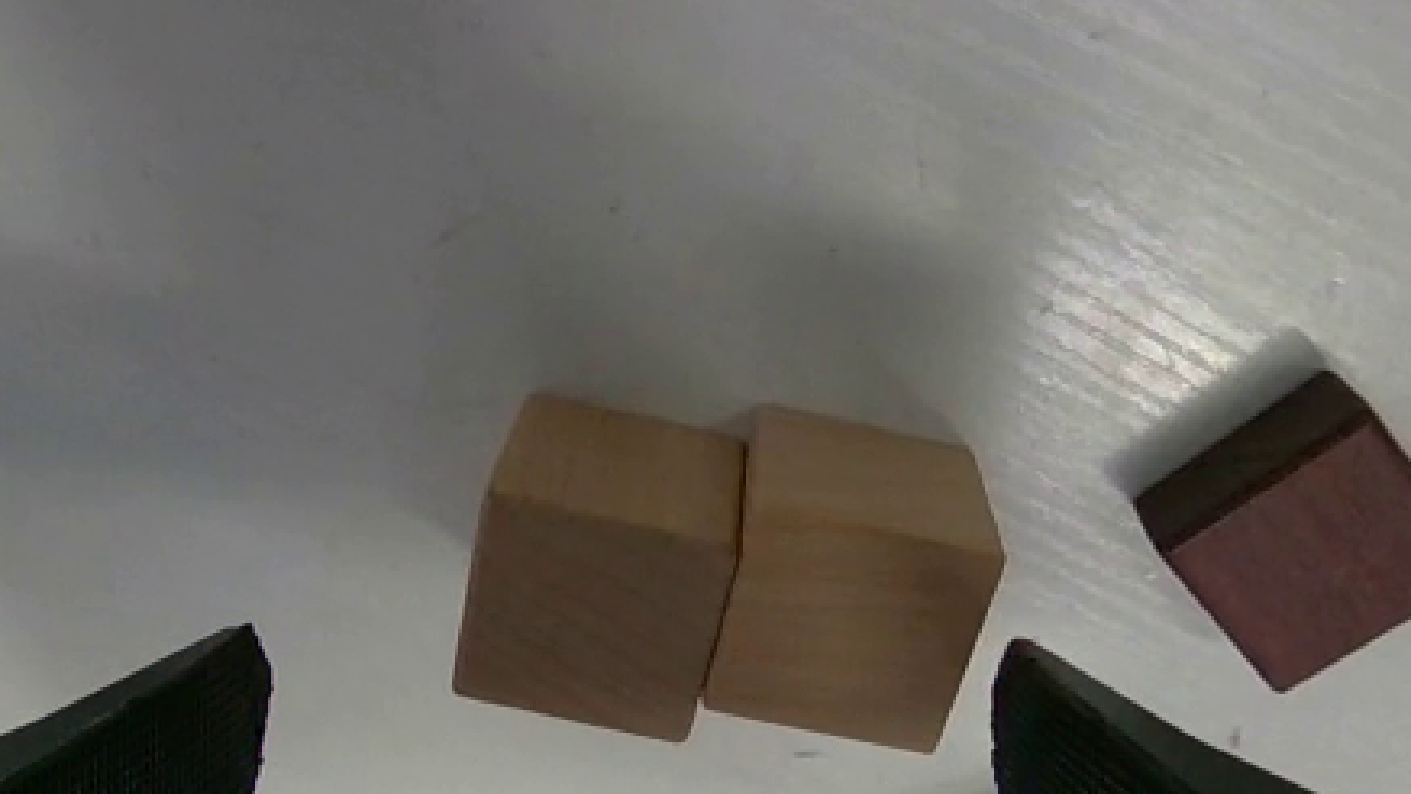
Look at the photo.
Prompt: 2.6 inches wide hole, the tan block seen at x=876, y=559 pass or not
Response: Yes.

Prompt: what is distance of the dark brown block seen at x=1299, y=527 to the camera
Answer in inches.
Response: 6.1

